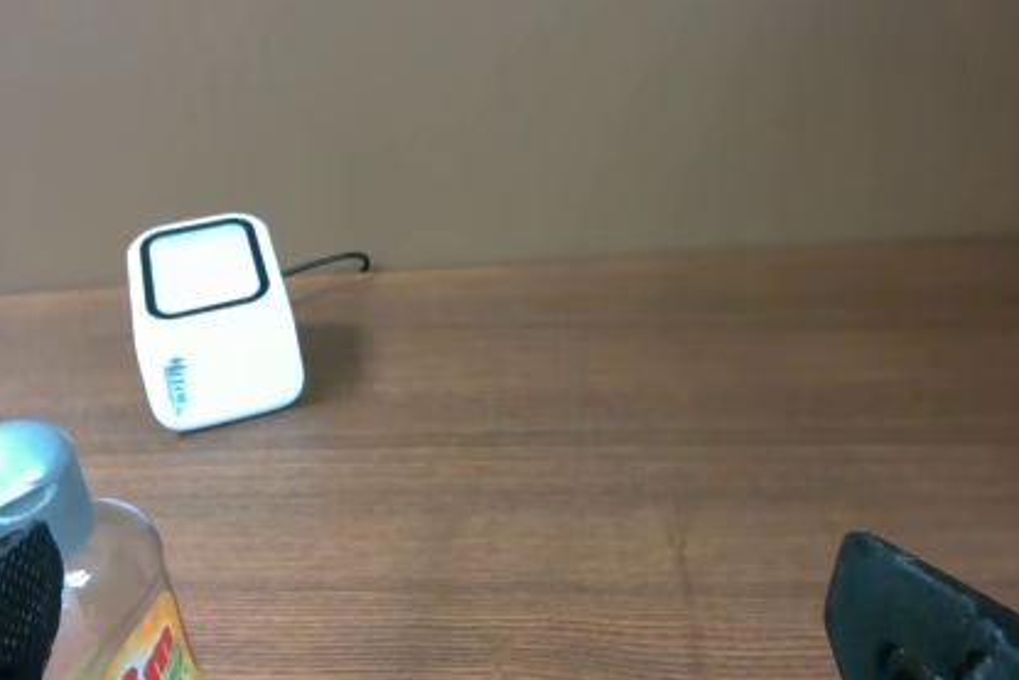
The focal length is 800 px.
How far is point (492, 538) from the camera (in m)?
0.36
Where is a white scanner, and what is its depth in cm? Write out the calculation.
Location: (219, 357)
Opposite edges: (135, 337), (289, 303)
Apparent size = sqrt((289 - 135)**2 + (337 - 303)**2) = 158 px
Physical size ~ 8.7 cm
Distance = focal length * physical size / apparent size = 800 * 8.7 / 158 = 44.1 cm
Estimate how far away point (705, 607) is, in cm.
31.6
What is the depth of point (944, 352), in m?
0.46
